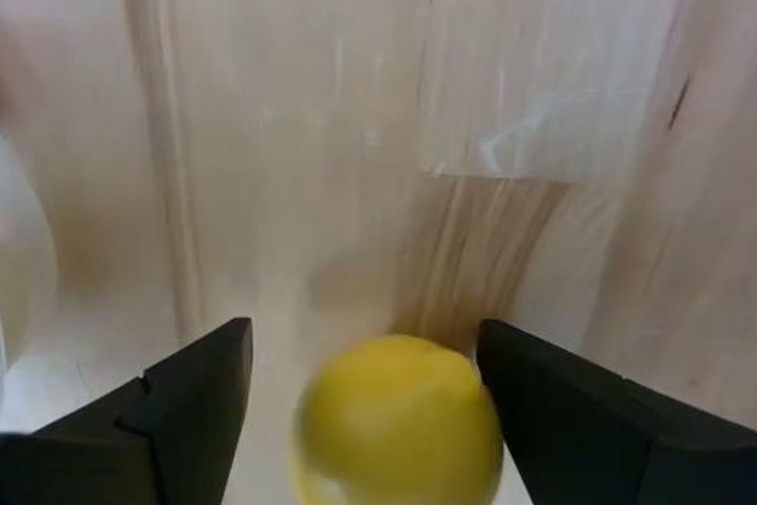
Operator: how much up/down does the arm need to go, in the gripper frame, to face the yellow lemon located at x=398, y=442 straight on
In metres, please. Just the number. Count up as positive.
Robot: -0.010
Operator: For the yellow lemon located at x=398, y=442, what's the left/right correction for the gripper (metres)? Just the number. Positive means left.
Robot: -0.005
